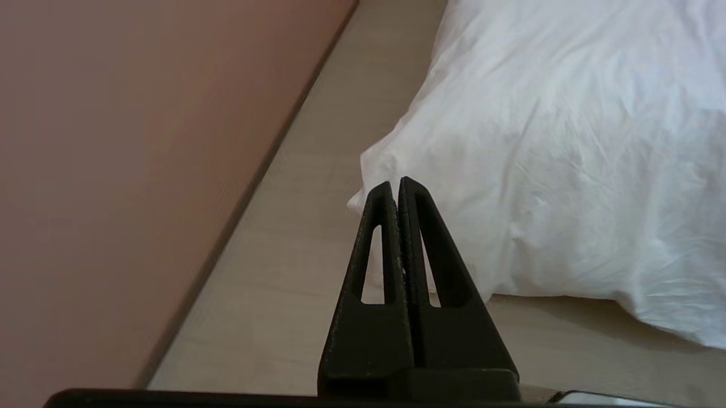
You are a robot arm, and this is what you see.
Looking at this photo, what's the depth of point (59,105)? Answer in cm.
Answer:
66.7
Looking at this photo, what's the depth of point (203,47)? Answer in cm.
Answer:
102.8
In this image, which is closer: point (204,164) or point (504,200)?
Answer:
point (504,200)
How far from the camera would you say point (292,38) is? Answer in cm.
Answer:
152.6
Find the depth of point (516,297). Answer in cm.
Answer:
95.8
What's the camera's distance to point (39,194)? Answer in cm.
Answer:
64.1
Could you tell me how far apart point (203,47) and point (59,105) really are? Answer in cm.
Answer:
45.9
